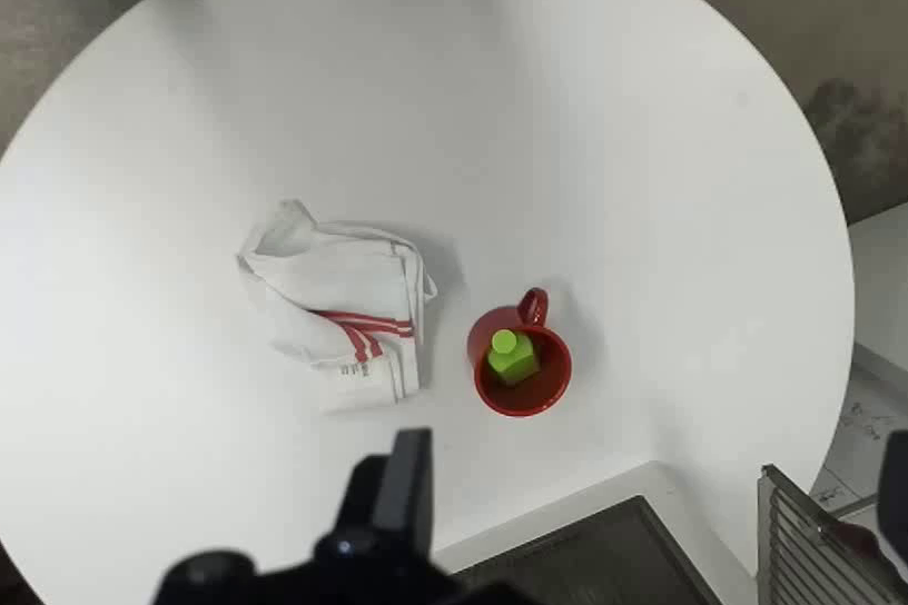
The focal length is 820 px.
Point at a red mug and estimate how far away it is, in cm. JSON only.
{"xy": [526, 398], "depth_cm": 82.6}
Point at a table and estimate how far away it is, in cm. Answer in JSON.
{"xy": [674, 195], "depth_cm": 76.5}
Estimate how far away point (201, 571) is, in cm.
10.5
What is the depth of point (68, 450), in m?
0.829
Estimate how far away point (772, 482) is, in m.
0.578
